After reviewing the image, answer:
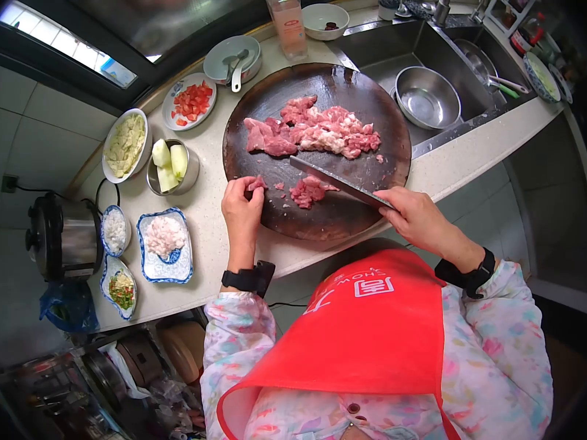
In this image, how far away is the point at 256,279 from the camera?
0.350 m

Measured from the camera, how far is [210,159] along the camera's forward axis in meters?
0.499

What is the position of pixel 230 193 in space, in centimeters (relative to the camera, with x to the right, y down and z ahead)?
(-10.4, -4.3, 35.9)

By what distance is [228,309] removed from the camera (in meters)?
0.314

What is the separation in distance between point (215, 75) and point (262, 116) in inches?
7.95

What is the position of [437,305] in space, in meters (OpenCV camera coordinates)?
(0.141, 0.084, 0.174)

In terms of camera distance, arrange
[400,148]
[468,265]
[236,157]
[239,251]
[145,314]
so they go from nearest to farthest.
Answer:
[468,265]
[239,251]
[400,148]
[236,157]
[145,314]

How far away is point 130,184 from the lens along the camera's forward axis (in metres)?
0.546

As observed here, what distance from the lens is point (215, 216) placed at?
0.490 m

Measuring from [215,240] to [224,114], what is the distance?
12.23 inches

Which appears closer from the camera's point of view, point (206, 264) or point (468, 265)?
point (468, 265)

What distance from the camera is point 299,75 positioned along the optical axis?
1.398 ft

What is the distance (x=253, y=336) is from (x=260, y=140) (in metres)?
0.352

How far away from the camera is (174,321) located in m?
1.076

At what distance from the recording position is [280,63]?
498 mm

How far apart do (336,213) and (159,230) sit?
419 mm

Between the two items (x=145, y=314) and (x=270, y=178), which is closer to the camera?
(x=270, y=178)

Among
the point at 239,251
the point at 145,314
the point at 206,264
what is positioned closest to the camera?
the point at 239,251

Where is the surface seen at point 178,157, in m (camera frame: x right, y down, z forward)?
(-0.265, -0.144, 0.458)

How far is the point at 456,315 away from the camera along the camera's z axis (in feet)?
0.647

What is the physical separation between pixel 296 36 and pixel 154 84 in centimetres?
43.1

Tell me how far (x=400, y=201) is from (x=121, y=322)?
88.6 centimetres
